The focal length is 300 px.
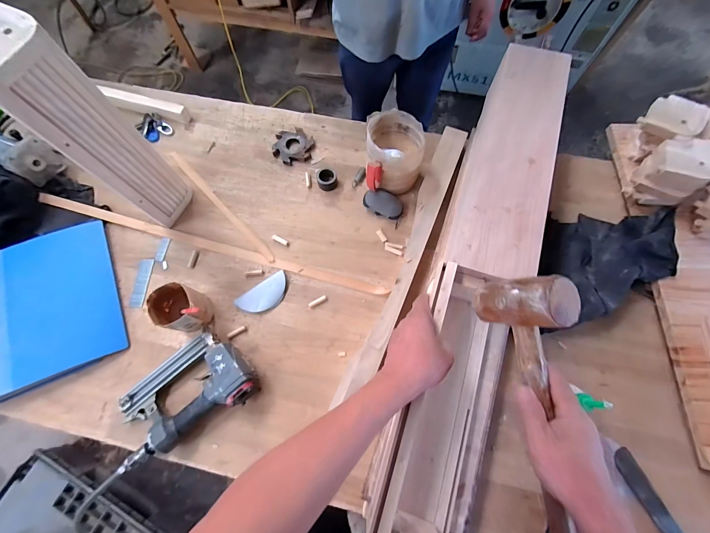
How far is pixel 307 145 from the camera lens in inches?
29.30

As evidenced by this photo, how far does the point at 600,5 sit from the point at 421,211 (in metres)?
1.200

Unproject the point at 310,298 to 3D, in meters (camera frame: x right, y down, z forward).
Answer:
(-0.093, 0.068, 0.635)

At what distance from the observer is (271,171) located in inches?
29.14

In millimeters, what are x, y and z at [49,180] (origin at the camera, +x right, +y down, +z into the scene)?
(-734, -207, 728)

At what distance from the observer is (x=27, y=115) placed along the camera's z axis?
400 mm

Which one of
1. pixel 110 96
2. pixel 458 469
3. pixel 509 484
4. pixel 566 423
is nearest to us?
pixel 566 423

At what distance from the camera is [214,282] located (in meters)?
0.651

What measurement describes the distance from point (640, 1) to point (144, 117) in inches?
66.97

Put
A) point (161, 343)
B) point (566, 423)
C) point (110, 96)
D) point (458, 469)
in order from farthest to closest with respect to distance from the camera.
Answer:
point (110, 96)
point (161, 343)
point (458, 469)
point (566, 423)

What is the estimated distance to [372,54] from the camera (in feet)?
2.685

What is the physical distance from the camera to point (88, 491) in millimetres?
1068

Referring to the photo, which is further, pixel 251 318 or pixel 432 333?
pixel 251 318

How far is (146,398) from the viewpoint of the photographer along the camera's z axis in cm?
55.9

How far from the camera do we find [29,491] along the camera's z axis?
102.4 centimetres

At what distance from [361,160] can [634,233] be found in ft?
1.957

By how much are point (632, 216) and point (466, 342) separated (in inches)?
18.41

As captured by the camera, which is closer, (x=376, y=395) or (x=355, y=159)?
(x=376, y=395)

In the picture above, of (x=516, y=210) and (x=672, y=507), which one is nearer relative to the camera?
(x=516, y=210)

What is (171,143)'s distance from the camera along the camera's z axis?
2.534 ft

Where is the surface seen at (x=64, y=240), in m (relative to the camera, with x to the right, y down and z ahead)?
(-0.630, -0.056, 0.658)

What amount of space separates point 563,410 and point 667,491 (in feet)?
1.477

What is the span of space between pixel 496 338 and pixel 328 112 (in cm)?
158.7
